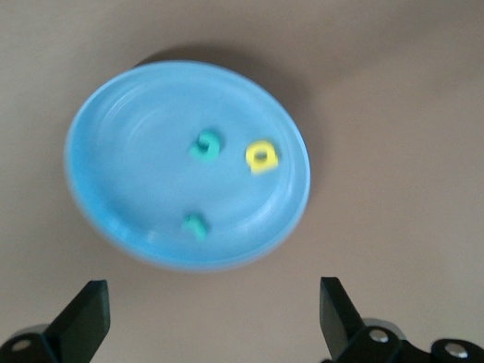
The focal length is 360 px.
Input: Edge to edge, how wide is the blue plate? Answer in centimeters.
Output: Around 20 cm
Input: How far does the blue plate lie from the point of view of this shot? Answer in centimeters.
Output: Around 31 cm
